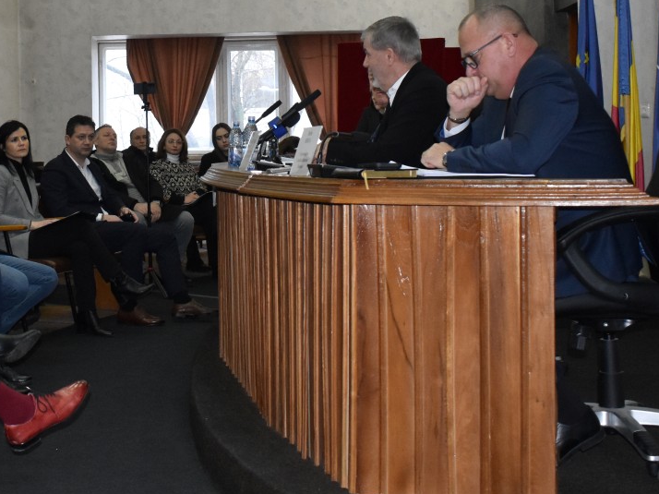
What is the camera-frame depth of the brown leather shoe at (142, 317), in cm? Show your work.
Edges: (117, 320), (163, 320)
True span across the view: about 26.7 cm
Apparent span = 163 - 117 = 46 px
Focal length: about 1120 px
Depth = focal length * true span / apparent span = 1120 * 26.7 / 46 = 650.1 cm
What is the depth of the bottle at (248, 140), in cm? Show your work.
Edges: (253, 119), (244, 169)
True span across the view: about 20.2 cm
Apparent span = sqrt((253 - 244)^2 + (169 - 119)^2) = 51 px
Depth = focal length * true span / apparent span = 1120 * 20.2 / 51 = 443.6 cm
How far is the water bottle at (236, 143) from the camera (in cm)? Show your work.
Edges: (240, 128), (231, 167)
True span across the view: about 17.3 cm
Apparent span = sqrt((240 - 231)^2 + (167 - 128)^2) = 40 px
Depth = focal length * true span / apparent span = 1120 * 17.3 / 40 = 484.4 cm
